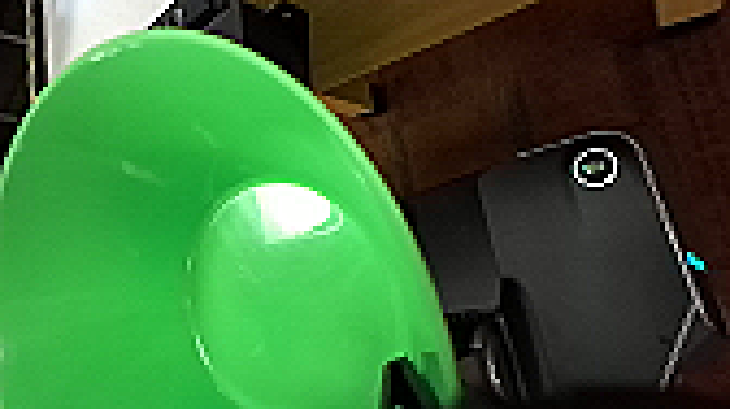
less depth (pixel (388, 280) vs the wide bowl at pixel (162, 241)) - Pixel (388, 280).
estimated depth of pixel (393, 271) - 6 inches.
depth reading for pixel (593, 332) - 21 inches.
camera-to-pixel (354, 328) distance - 6 inches.
pixel (719, 23) vs pixel (367, 171) closest - Pixel (367, 171).
